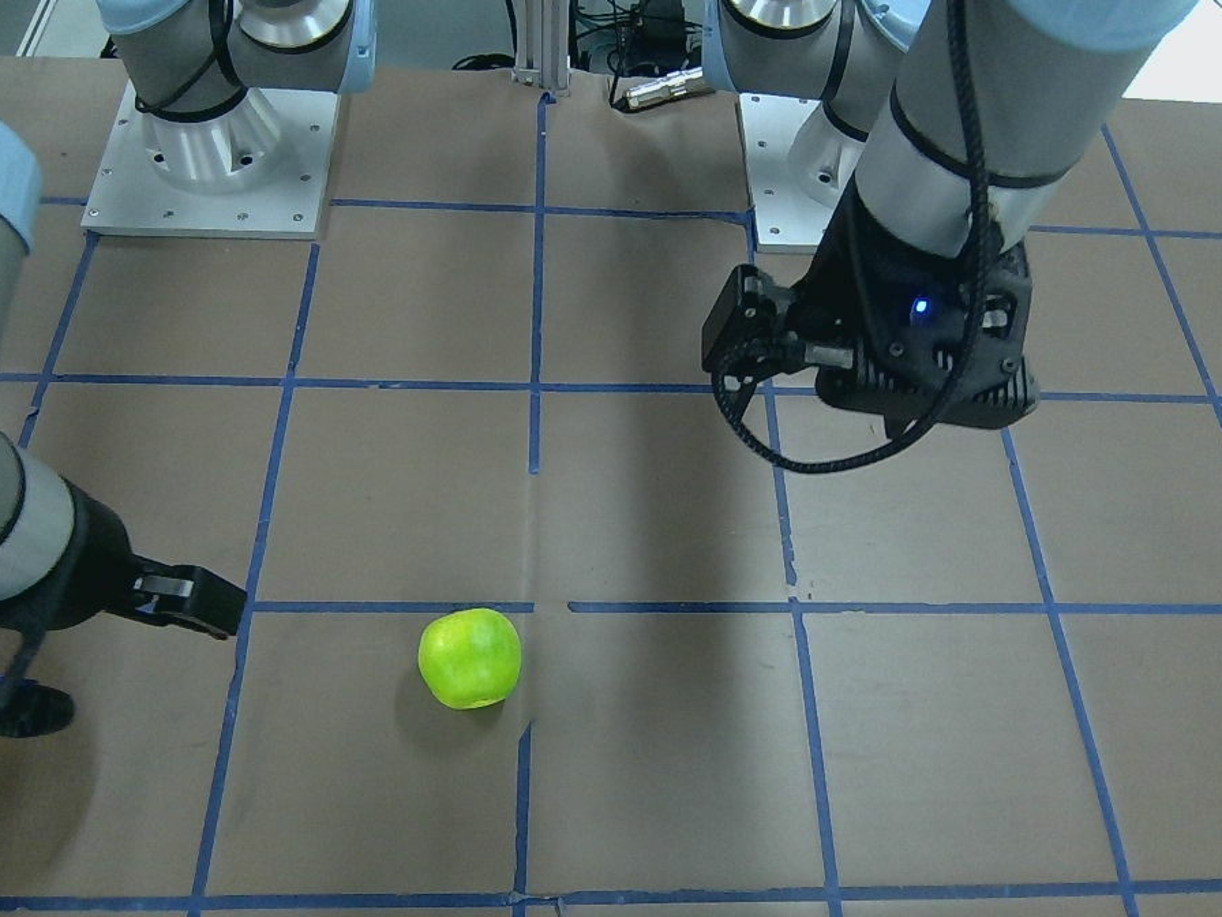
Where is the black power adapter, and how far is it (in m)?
(659, 36), 2.215 m
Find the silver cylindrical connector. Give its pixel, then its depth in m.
(675, 85), 1.173 m
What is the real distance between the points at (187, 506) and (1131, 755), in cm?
87.0
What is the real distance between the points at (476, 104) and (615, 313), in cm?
35.9
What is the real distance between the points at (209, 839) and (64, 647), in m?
0.218
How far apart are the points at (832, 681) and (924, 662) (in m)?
0.086
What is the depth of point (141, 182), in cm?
107.3
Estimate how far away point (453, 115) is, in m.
1.164
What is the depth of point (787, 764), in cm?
79.5
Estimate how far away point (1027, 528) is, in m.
0.913
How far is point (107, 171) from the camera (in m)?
1.082
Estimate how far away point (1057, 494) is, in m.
0.937
